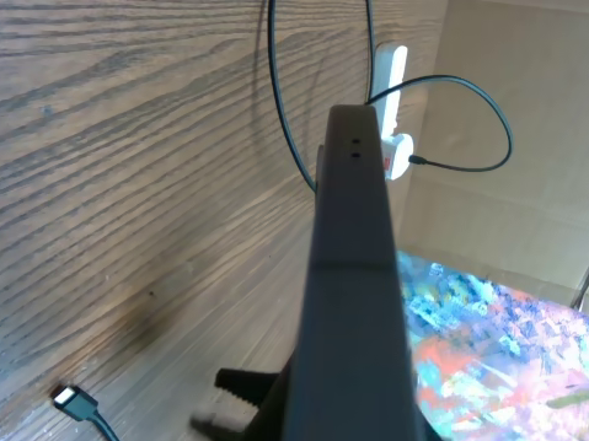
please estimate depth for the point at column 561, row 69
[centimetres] ~70.2 centimetres
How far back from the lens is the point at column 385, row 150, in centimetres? ~51.2 centimetres
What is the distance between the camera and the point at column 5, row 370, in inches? ~7.0 inches
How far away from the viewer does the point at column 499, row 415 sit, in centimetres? ~111.5 centimetres
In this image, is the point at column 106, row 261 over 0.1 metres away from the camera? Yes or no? yes
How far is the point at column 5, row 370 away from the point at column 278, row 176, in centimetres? ~22.3 centimetres
